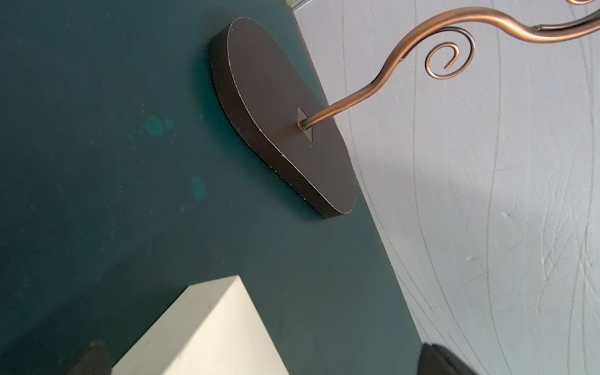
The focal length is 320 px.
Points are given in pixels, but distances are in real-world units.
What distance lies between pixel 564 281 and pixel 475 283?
0.098 meters

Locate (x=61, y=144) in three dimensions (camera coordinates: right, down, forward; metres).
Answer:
(-0.100, -0.017, 0.125)

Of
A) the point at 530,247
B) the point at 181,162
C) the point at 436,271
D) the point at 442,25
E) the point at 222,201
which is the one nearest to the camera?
the point at 181,162

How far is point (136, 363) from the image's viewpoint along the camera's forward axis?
115 mm

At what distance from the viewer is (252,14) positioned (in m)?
0.321

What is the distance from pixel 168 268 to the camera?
15.4 centimetres

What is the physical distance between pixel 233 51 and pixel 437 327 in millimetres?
493

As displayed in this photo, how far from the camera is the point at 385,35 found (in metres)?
0.470

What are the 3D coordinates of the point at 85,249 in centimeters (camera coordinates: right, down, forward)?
(-8.8, 2.4, 12.3)

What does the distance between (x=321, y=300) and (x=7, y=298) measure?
0.220 metres

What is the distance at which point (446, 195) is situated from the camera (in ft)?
1.587

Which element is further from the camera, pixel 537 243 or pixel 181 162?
pixel 537 243

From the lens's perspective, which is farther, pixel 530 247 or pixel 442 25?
pixel 530 247

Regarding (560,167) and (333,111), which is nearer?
(333,111)

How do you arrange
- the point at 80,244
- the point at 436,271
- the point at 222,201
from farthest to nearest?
the point at 436,271 → the point at 222,201 → the point at 80,244

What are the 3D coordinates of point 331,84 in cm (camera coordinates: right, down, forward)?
(4.6, -15.2, 50.9)

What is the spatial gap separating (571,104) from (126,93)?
1.581 ft

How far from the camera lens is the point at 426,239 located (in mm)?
507

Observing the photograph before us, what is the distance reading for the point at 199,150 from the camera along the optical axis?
0.644 feet

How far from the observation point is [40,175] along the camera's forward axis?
11.5 cm

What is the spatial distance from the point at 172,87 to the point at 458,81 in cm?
39.3

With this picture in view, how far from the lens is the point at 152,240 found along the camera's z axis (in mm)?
151

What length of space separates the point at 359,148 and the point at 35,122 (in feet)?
1.456
